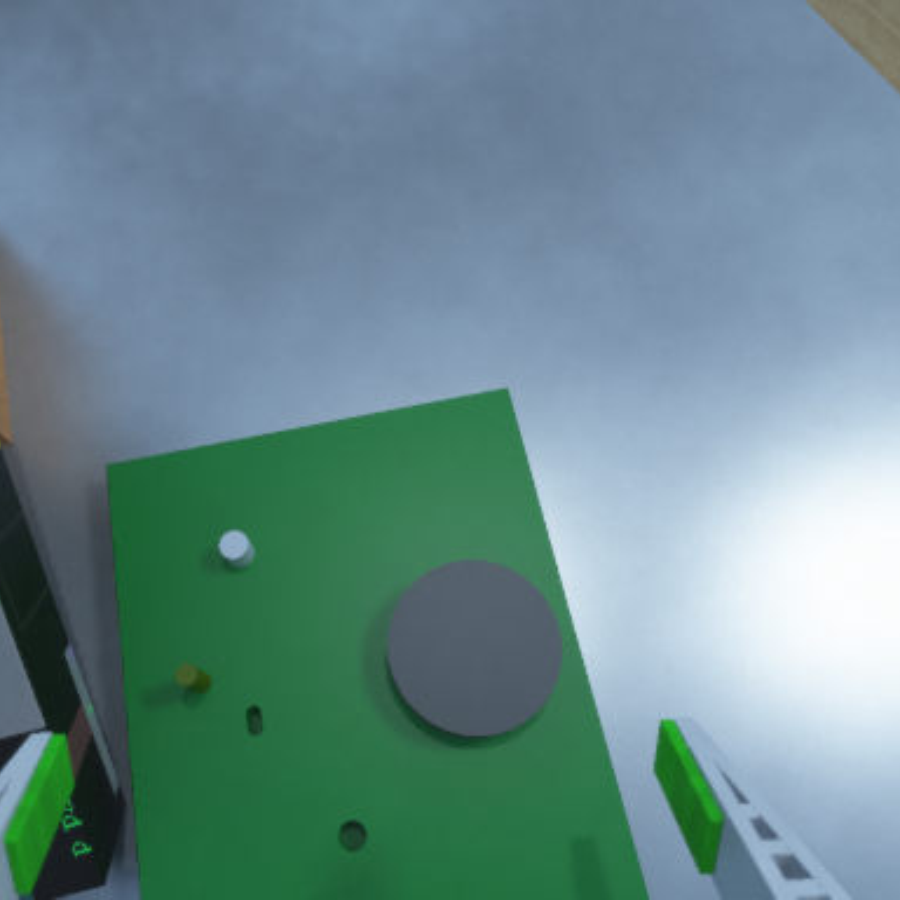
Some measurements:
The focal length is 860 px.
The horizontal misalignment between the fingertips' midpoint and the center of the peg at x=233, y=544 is 7.1 centimetres.
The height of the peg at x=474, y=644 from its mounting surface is 1.0 centimetres.
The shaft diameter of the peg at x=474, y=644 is 4.6 centimetres.
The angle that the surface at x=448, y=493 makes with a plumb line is 90°.
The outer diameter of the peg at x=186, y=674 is 0.6 centimetres.
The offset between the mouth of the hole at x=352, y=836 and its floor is 0.8 centimetres.
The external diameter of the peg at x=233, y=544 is 0.8 centimetres.
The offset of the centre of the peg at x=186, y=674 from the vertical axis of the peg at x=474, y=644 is 7.5 centimetres.
